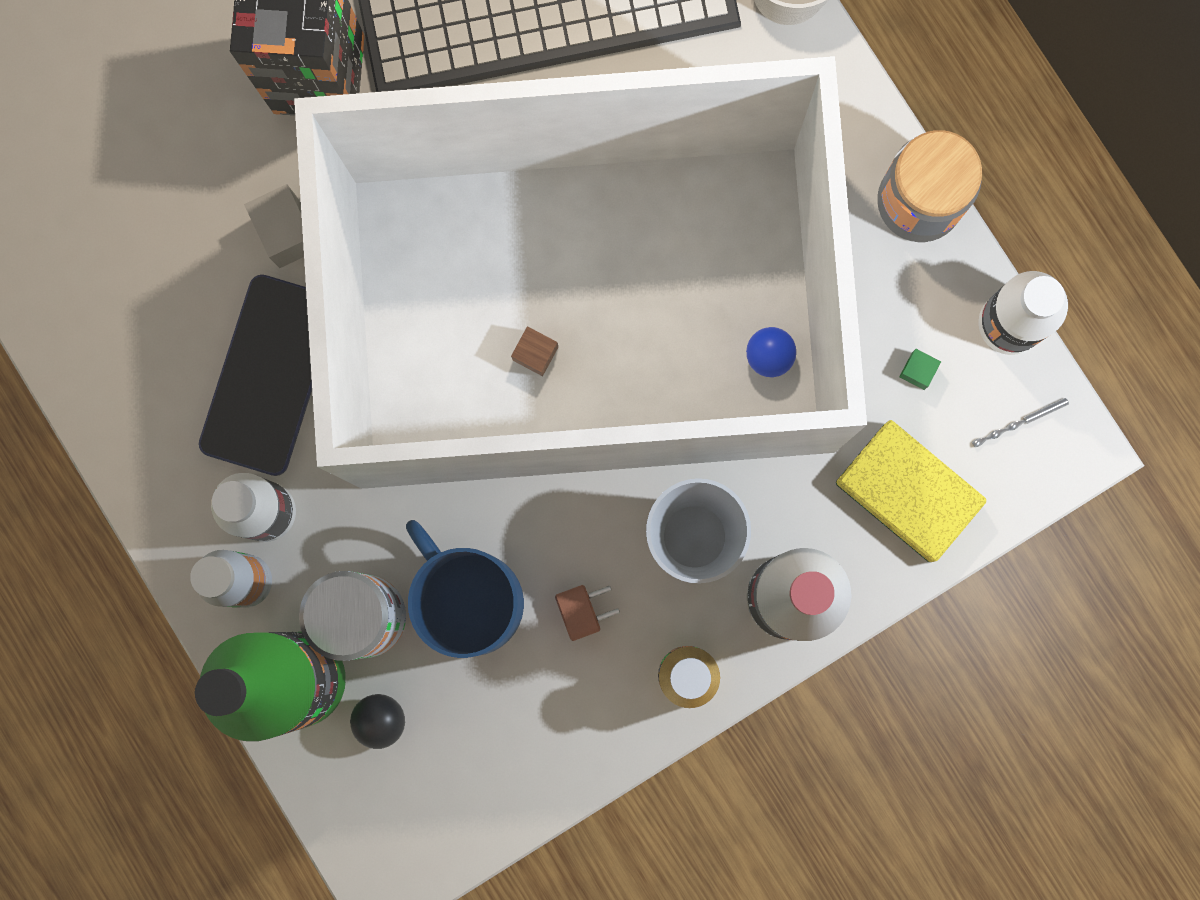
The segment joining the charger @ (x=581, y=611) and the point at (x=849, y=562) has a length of 0.7 ft.
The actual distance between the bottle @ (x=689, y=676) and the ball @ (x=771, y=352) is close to 0.9 ft.
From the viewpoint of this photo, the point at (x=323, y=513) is 5.1 ft away.
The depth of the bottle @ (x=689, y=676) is 4.8 ft.
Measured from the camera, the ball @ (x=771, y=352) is 5.0 ft away.
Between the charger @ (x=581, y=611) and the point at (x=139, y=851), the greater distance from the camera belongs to the point at (x=139, y=851).
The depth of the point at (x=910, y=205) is 4.9 ft.
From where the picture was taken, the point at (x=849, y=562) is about 5.1 ft away.
